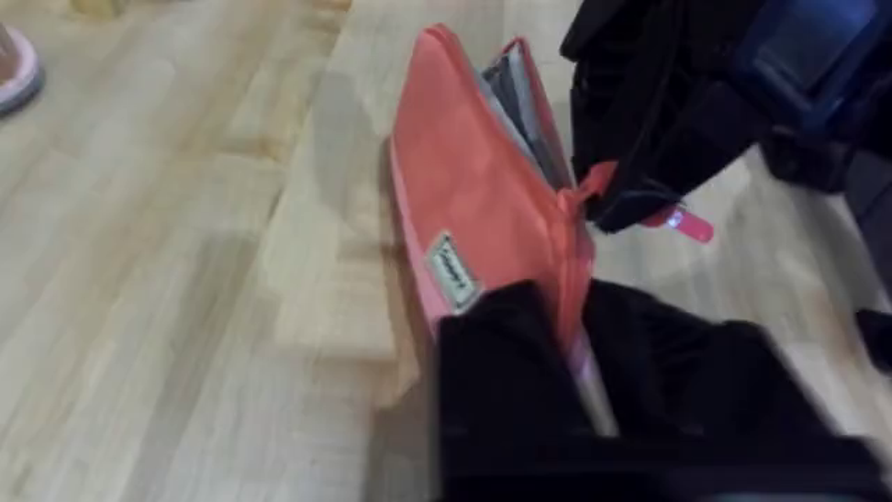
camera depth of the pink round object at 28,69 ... 31.1 cm.
